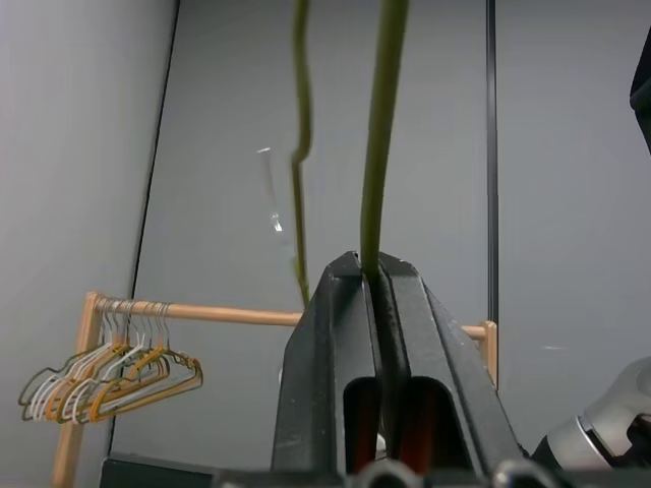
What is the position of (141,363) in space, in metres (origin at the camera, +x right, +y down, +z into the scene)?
(-0.319, 0.207, 0.707)

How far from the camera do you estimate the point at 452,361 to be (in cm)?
6.5

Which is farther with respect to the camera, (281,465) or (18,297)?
(18,297)

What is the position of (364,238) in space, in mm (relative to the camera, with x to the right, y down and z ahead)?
(8, -2, 83)

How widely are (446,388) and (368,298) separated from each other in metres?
0.020

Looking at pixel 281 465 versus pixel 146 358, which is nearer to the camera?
pixel 281 465

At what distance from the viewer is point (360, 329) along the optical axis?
6.8 cm

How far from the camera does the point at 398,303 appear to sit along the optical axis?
0.073 meters

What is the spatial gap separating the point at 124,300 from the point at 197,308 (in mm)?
130

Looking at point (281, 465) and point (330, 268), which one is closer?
point (281, 465)

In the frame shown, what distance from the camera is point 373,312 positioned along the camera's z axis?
0.250 ft

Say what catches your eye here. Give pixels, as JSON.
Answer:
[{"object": "wire", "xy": [381, 123]}]

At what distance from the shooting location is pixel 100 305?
732 mm

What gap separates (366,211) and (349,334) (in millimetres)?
26

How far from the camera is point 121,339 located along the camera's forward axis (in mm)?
737

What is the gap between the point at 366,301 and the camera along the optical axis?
73 millimetres

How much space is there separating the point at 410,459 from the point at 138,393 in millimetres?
761

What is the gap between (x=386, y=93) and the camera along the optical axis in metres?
0.065
